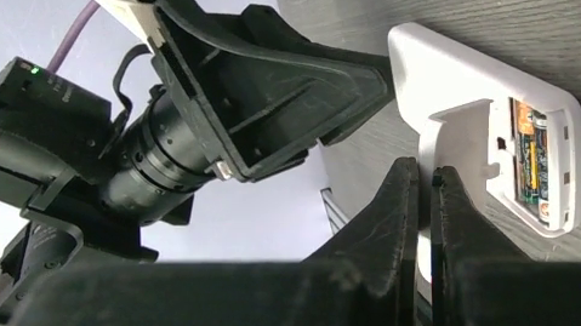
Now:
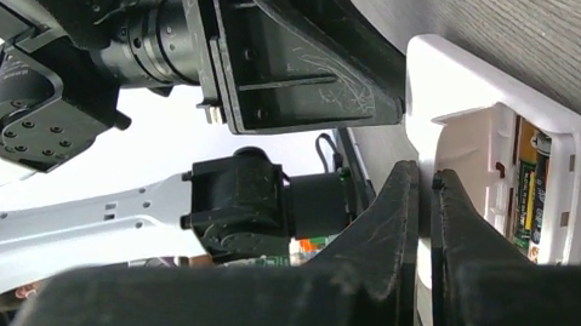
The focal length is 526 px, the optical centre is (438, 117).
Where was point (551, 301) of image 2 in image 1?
on the gripper
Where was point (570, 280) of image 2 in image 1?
on the gripper
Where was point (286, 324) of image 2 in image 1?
on the gripper
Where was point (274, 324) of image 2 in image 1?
on the gripper
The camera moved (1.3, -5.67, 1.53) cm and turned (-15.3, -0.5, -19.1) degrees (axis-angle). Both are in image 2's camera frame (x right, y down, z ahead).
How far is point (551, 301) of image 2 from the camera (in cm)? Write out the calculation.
Same point in image 1: it moves with the camera, so can't triangulate
Estimated depth ≈ 3.3 cm
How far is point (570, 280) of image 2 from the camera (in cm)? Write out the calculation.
Same point in image 1: it moves with the camera, so can't triangulate
Estimated depth ≈ 3.4 cm
